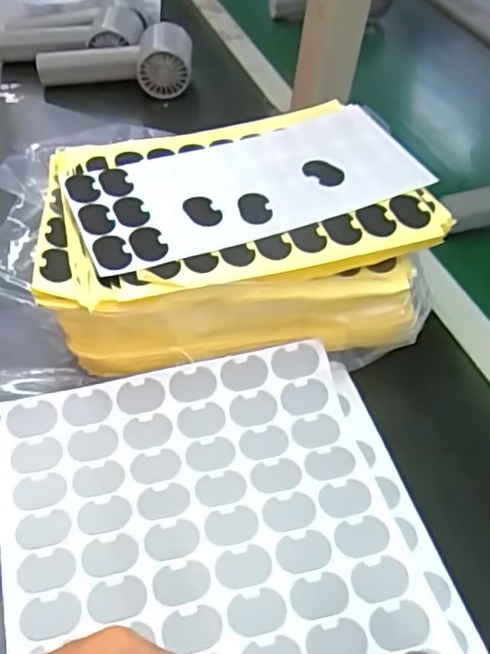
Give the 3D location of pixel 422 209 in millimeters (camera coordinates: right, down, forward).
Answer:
(108, -72, 390)

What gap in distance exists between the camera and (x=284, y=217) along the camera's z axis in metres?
0.387

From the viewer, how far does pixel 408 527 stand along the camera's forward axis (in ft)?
1.151

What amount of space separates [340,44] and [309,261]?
261mm

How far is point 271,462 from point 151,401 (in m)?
0.080

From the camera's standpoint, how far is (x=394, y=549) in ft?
1.110

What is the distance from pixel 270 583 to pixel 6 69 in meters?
0.634

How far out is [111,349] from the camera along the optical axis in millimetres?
384

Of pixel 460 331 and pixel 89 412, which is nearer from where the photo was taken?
pixel 89 412

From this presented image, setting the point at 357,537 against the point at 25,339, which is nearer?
the point at 357,537

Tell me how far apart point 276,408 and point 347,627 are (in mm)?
125

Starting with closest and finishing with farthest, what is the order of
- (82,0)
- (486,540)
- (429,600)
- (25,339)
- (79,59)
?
1. (429,600)
2. (486,540)
3. (25,339)
4. (79,59)
5. (82,0)

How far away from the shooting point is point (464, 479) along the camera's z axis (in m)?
0.385

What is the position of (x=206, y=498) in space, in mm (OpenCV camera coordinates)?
(-21, 94, 352)

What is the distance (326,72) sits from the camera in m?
0.553

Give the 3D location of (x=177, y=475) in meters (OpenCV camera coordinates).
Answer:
(-0.038, 0.084, 0.359)

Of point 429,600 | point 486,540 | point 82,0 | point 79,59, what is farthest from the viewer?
point 82,0

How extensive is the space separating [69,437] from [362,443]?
0.173m

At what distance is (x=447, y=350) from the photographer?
16.61 inches

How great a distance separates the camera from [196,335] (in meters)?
0.388

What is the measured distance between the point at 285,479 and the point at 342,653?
0.090m

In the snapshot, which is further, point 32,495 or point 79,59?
point 79,59

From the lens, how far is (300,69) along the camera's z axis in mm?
555
